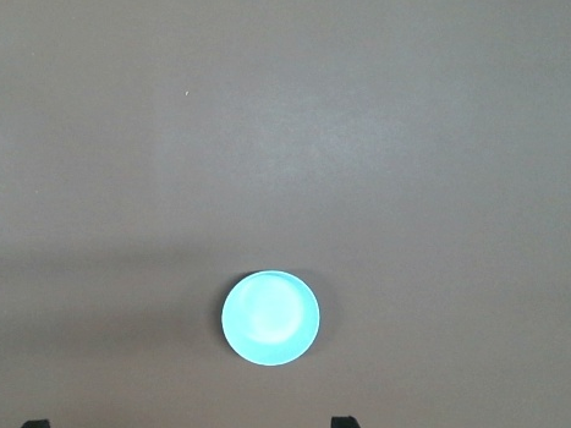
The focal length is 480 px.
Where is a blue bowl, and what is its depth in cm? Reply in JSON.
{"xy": [270, 318], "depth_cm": 61.1}
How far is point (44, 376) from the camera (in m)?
0.638
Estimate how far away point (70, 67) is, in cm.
57.7
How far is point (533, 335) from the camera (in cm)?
61.6
